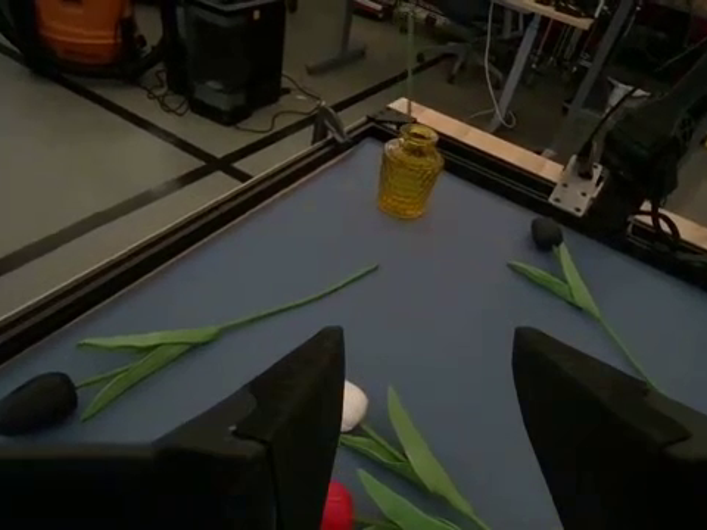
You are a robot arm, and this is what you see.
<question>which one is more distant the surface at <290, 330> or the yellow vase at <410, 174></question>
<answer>The yellow vase at <410, 174></answer>
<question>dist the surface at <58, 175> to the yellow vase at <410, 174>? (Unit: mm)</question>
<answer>1886 millimetres</answer>
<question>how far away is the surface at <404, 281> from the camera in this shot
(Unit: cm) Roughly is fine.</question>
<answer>50 centimetres</answer>
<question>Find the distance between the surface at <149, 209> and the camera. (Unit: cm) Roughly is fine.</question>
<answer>189 centimetres</answer>
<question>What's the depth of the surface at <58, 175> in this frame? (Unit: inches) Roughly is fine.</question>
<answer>77 inches</answer>
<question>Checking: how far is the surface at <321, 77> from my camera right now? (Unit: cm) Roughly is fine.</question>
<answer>316 centimetres</answer>
